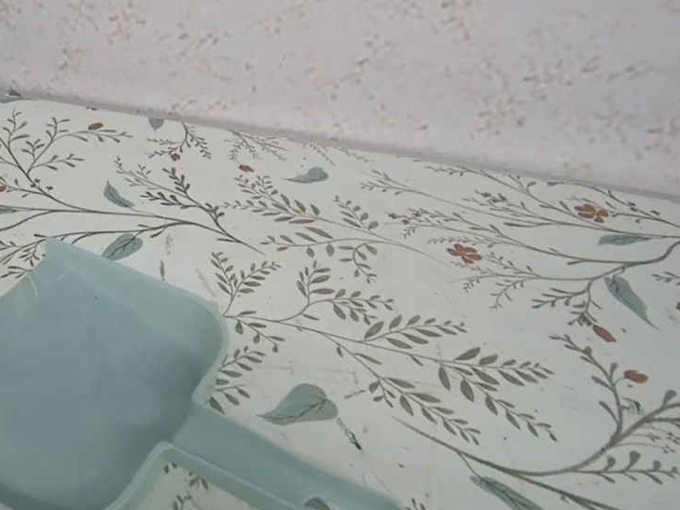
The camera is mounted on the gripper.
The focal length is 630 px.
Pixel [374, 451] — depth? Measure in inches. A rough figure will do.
approximately 11 inches
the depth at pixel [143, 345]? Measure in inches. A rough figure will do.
approximately 11 inches
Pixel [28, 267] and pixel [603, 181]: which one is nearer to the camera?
pixel [28, 267]
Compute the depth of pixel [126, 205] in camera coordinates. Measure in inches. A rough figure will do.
approximately 14 inches
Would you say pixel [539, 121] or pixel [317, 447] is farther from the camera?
pixel [539, 121]
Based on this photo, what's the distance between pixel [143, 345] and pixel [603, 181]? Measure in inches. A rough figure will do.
approximately 14 inches
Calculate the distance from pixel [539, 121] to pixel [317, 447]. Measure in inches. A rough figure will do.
approximately 12 inches
